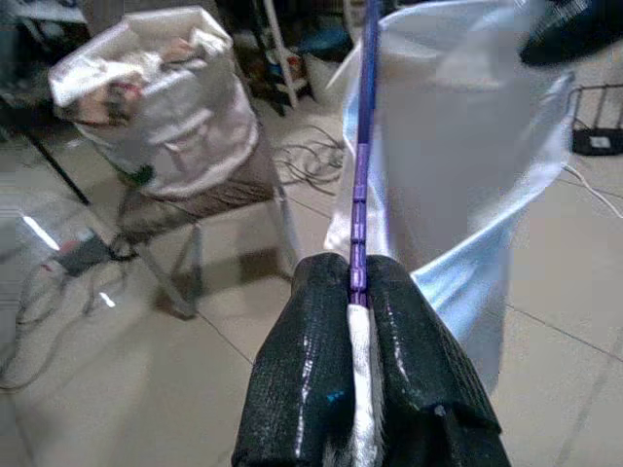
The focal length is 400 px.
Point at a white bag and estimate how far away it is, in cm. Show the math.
Location: (191, 133)
Edges: (103, 154), (231, 46)
Span in pixels = √((231 − 103)² + (154 − 46)²) = 167 px
Real span ≈ 35.9 cm
Depth = focal length × real span ÷ span in pixels = 400 × 35.9 ÷ 167 = 86.0 cm
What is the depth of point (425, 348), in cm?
6.3
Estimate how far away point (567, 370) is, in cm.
88.2
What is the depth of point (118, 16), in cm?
101.6
